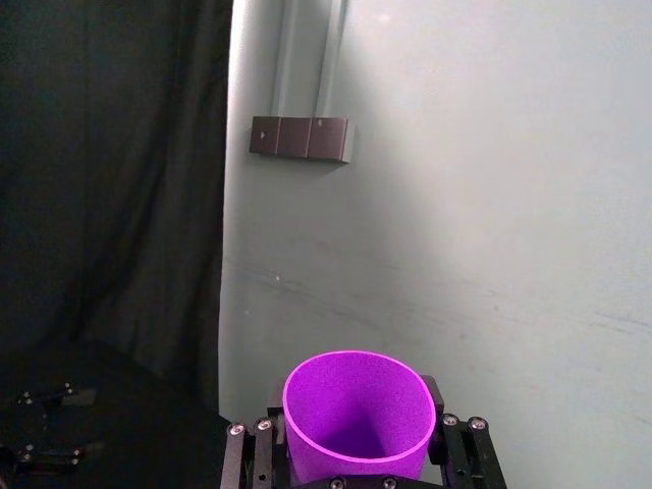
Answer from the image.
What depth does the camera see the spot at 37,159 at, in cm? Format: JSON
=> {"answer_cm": 74.5}
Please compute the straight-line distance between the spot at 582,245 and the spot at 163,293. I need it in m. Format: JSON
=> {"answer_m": 0.882}
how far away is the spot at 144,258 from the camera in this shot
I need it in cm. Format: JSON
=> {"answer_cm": 94.3}
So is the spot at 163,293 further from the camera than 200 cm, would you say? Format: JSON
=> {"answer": false}
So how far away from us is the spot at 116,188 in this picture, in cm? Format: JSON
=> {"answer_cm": 85.9}
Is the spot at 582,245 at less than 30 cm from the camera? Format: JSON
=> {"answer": false}
